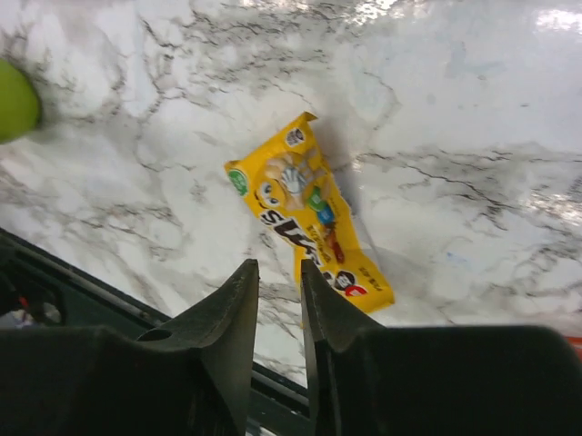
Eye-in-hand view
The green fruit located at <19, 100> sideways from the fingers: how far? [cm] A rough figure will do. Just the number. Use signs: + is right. -21
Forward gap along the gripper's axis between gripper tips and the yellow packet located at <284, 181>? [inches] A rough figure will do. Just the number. 2
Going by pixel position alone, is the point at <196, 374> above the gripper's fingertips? no
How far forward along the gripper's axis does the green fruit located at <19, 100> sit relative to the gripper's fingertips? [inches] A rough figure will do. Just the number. 7
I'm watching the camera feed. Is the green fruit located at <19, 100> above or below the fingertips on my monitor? above
